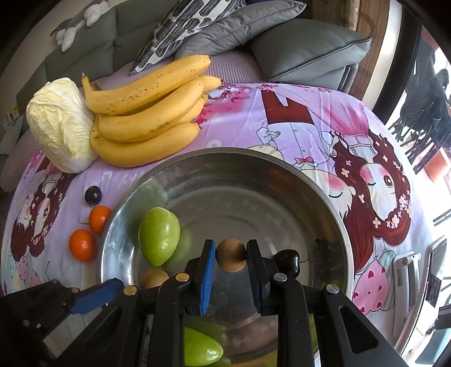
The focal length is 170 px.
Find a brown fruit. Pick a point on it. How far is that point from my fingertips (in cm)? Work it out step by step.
Where the fingertips would meet: at (230, 246), depth ≈ 12.9 cm
Brown fruit: at (230, 255), depth ≈ 12.1 cm
Forward = object depth − fingertip depth = 12.1 − 12.9 = -0.8 cm
Right of the fingertips ≈ 0.0 cm
Down from the fingertips ≈ 0.4 cm
Total distance = √(forward² + right² + down²) = √((-0.8)² + 0.0² + 0.4²) = 0.9 cm
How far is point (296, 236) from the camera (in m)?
0.159
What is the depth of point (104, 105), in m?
0.154
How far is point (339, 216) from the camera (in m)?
0.133
